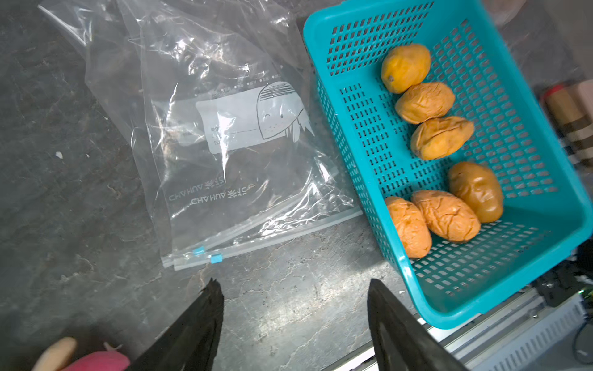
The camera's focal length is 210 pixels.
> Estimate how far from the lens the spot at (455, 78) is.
32.8 centimeters.
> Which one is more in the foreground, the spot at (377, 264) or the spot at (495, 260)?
The spot at (495, 260).
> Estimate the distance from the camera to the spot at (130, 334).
25.4 centimeters.
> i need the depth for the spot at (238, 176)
30.4 centimeters.
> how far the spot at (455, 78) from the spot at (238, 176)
36.7 centimeters.
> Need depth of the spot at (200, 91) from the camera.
27.8 centimeters.
